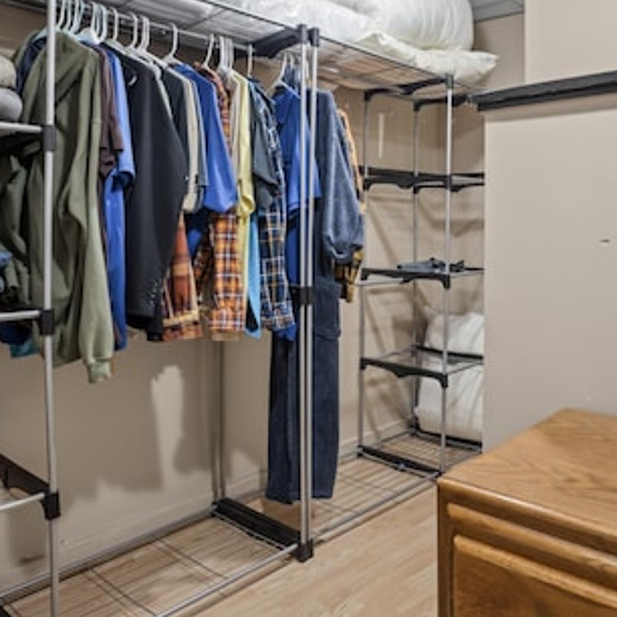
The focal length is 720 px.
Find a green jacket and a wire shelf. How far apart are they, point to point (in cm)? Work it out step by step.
Green jacket: at (69, 210), depth ~ 161.9 cm
Wire shelf: at (154, 5), depth ~ 193.9 cm
Gap in the image plane ~ 57.6 cm
Depth gap = 193.9 - 161.9 = 32.0 cm
Distance = sqrt(gap in the image plane**2 + depth gap**2) = sqrt(57.6**2 + 32.0**2) = 65.9 cm
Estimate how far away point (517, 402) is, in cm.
119.6
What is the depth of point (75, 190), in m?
1.62
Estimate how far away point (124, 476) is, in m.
2.17
